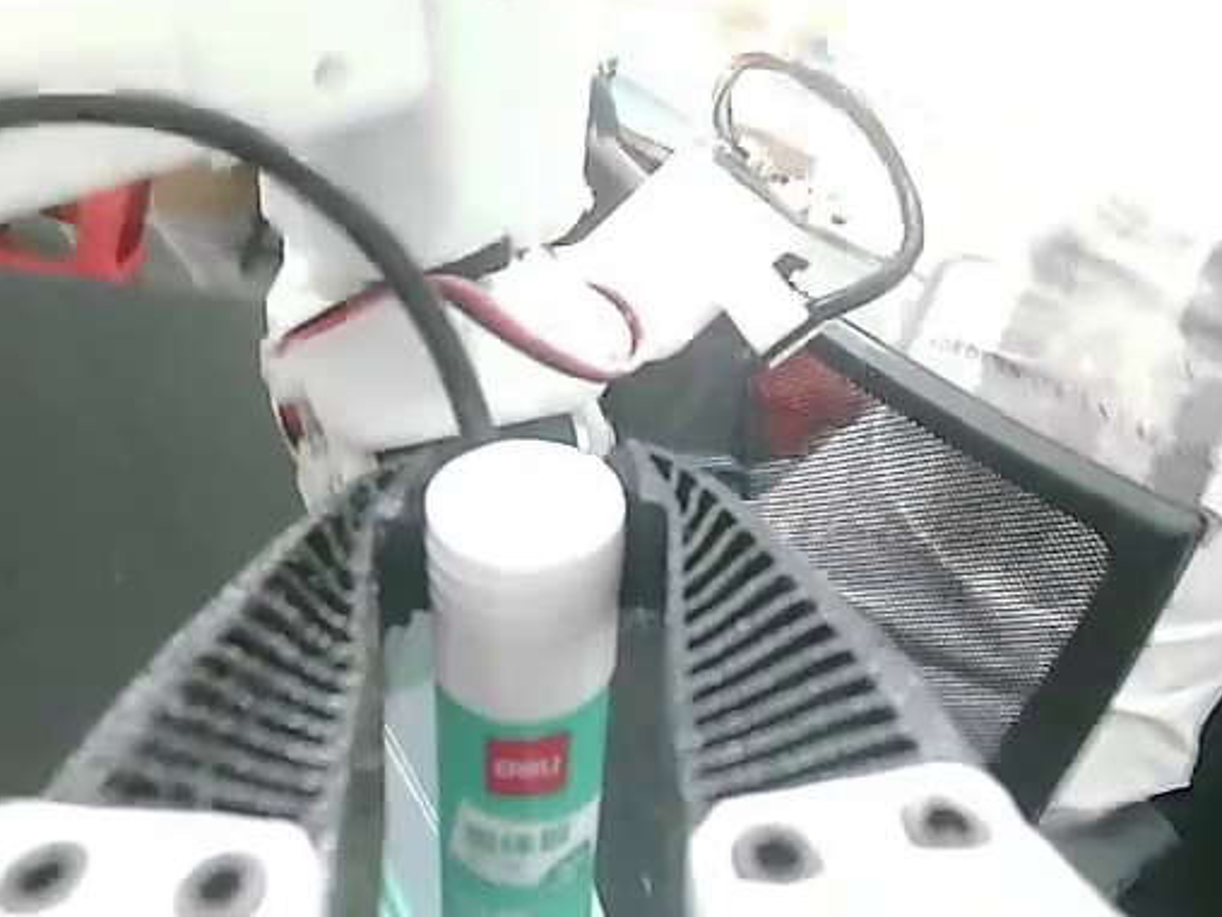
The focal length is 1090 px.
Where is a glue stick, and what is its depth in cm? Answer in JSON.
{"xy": [528, 513], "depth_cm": 12.4}
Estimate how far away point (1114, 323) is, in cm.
74.8
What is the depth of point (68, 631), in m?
0.405
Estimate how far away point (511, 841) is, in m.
0.140
